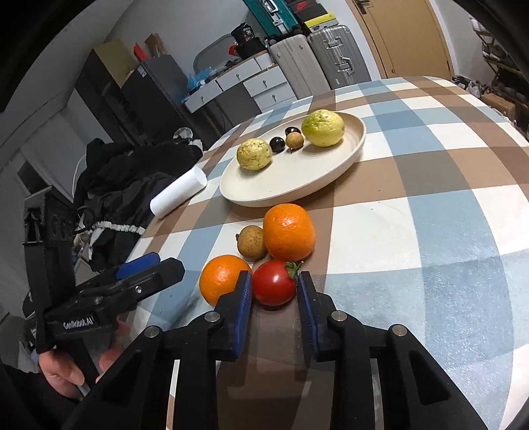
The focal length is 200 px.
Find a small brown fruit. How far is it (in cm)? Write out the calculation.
Location: (250, 242)
Opposite edges: (247, 225), (254, 260)
Span in the image = √((254 − 247)² + (260 − 225)²) = 36 px
Real span ≈ 3.1 cm
Distance from the camera = focal length × real span ÷ span in the image = 200 × 3.1 ÷ 36 = 17.2 cm
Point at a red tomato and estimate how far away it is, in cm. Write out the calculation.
Location: (272, 282)
Opposite edges: (270, 306), (277, 260)
Span in the image = √((277 − 270)² + (306 − 260)²) = 47 px
Real span ≈ 3.1 cm
Distance from the camera = focal length × real span ÷ span in the image = 200 × 3.1 ÷ 47 = 13.2 cm
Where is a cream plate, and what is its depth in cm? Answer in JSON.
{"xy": [293, 175], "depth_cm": 24.1}
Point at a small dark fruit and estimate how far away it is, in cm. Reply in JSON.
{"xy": [276, 144], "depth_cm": 29.1}
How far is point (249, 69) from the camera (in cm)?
139.6
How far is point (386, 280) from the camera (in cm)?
11.4
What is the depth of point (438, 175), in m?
0.14
